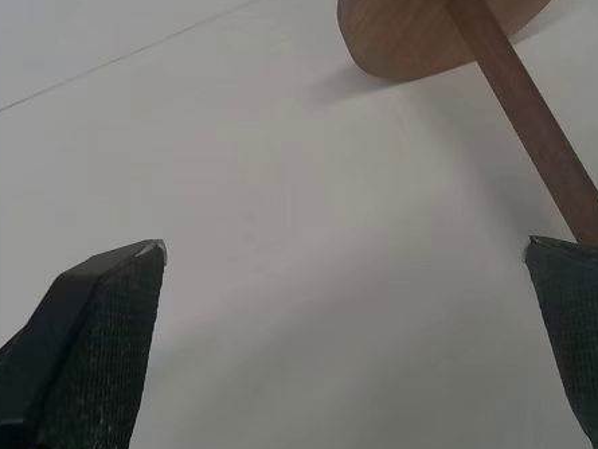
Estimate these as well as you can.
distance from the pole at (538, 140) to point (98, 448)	0.15 m
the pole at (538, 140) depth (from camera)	0.16 m
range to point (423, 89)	0.22 m
